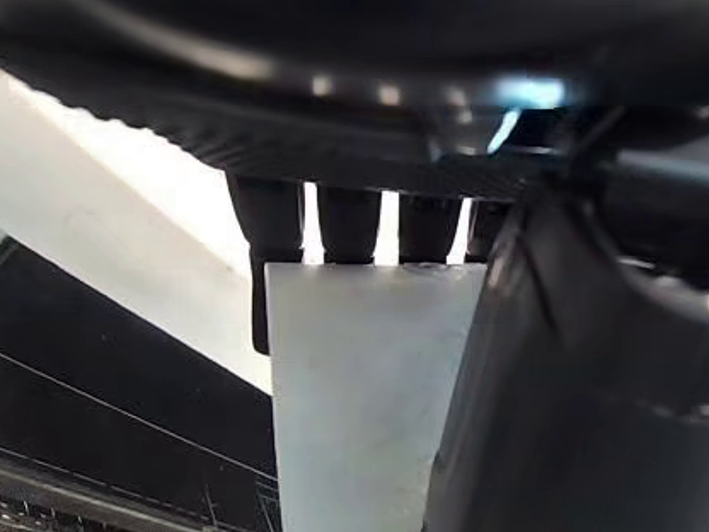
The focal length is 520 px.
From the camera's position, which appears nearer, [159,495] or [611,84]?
[611,84]

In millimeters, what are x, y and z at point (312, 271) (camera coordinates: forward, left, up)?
(111, 9, -1)

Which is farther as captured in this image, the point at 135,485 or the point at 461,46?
the point at 135,485

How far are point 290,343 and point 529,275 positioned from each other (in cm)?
6.6

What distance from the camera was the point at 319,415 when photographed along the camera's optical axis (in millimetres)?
111

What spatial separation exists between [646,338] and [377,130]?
0.116 ft

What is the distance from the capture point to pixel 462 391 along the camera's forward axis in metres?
0.071

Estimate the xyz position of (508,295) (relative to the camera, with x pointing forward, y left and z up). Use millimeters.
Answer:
(59, -18, -3)

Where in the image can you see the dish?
(358, 420)

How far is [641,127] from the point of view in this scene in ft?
0.168

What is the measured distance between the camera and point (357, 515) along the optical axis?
112 millimetres

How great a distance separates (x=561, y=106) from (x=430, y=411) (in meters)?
0.076

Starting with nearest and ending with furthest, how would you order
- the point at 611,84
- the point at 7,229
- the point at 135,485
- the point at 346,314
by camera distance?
the point at 611,84
the point at 346,314
the point at 7,229
the point at 135,485

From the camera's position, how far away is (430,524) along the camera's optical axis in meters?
0.077

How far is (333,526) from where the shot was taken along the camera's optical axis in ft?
0.368

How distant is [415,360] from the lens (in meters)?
0.111

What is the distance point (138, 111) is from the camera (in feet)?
0.208

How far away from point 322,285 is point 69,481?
29.7 centimetres
